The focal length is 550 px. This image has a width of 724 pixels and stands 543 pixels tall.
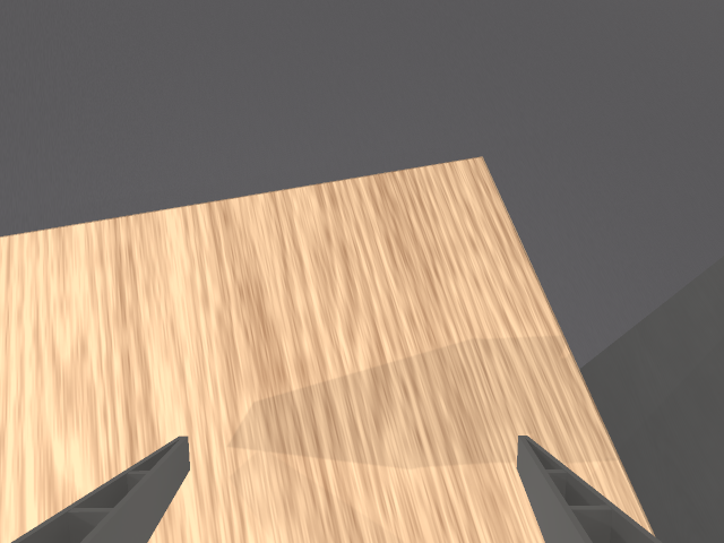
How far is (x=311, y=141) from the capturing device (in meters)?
1.24

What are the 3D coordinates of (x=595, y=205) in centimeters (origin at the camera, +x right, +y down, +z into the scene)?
(52.6, -14.9, 120.6)

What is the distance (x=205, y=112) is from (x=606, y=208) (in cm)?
93.1

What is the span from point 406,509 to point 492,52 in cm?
144.0

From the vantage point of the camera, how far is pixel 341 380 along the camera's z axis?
0.664ft

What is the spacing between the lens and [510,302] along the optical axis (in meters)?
0.22

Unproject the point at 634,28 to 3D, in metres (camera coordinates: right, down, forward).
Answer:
(0.770, -0.687, 1.510)

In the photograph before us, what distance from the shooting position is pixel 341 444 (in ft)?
0.63

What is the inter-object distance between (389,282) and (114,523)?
5.01 inches

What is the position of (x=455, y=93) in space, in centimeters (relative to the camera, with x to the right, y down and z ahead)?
(23.1, -43.9, 134.4)

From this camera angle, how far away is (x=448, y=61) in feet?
4.58

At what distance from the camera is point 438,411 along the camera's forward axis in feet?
0.65

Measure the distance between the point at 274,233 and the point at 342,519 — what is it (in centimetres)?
11.3

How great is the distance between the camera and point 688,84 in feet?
4.65

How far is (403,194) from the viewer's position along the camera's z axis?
24.4 centimetres

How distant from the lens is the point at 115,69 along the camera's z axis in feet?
4.29

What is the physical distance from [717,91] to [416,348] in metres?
1.60
